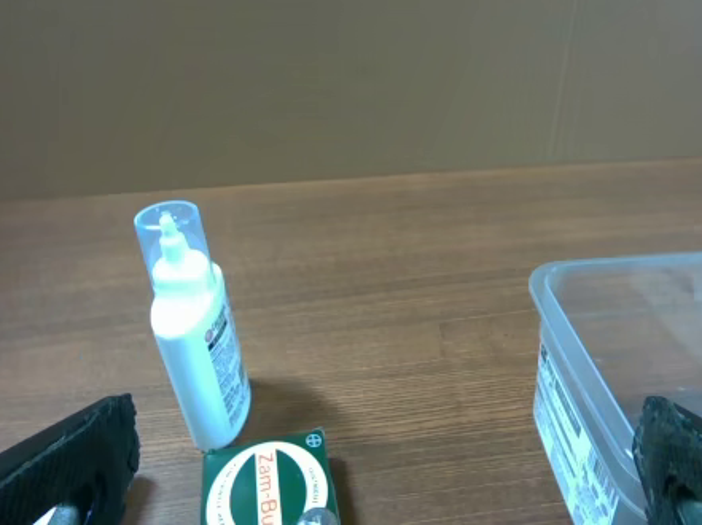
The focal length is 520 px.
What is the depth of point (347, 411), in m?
0.32
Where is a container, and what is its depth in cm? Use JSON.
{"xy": [648, 317], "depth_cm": 29.1}
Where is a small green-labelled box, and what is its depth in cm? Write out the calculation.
Position in the image: (266, 482)
Opposite edges: (202, 496), (329, 472)
Apparent size = √((329 − 202)² + (496 − 472)²) = 129 px
True size ≈ 5.9 cm
Depth = focal length × true size / apparent size = 520 × 5.9 / 129 = 23.8 cm
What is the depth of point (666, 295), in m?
0.28
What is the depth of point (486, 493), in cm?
26.5
